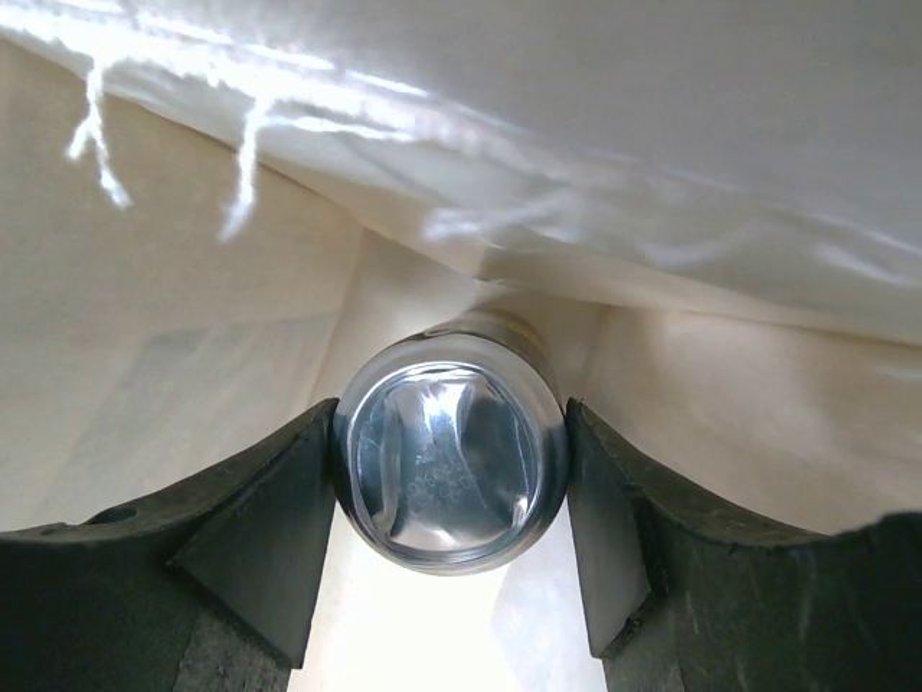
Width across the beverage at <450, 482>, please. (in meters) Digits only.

0.050

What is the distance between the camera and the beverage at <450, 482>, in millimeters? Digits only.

122

